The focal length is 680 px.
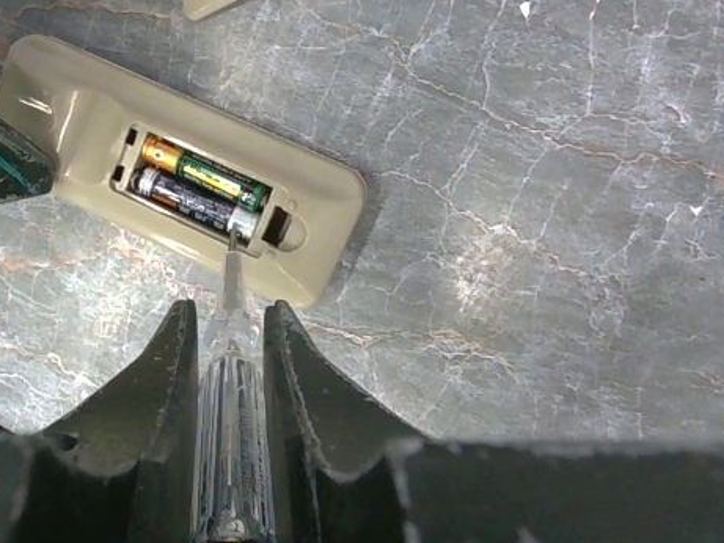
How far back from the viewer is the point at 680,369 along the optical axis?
0.231 meters

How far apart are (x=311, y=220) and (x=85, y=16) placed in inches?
4.42

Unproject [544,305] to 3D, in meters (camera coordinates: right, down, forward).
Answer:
(0.056, 0.010, 0.230)

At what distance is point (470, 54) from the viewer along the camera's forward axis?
0.218 m

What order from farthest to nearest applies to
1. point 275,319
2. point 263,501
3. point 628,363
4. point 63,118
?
1. point 628,363
2. point 63,118
3. point 275,319
4. point 263,501

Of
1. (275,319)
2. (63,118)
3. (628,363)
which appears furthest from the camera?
(628,363)

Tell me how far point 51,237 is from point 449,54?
156 millimetres

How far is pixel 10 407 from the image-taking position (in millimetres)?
254

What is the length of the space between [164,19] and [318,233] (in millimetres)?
94

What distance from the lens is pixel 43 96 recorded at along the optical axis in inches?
8.02

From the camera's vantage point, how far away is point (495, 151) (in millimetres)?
223

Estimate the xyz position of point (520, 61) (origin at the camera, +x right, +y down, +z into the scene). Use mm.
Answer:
(48, -65, 217)

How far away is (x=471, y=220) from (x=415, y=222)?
0.018 metres

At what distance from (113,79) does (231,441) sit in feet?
0.479

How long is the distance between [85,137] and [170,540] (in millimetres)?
166

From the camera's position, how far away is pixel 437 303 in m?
0.233

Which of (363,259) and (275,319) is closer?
(275,319)

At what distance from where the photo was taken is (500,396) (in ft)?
0.777

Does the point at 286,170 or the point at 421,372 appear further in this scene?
the point at 421,372

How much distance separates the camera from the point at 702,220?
0.728 ft

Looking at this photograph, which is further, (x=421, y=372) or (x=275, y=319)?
(x=421, y=372)

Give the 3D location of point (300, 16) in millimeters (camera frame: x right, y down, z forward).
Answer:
(-20, -84, 219)

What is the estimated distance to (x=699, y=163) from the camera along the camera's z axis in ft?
0.719
